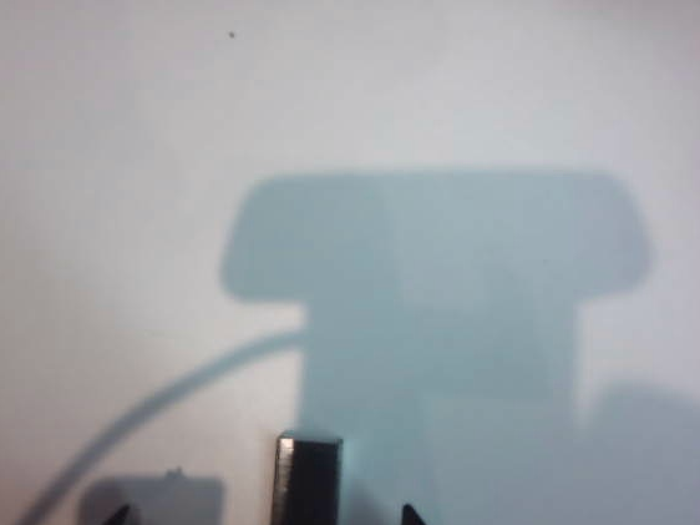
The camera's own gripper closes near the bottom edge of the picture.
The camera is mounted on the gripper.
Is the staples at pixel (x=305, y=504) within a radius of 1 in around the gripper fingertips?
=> yep
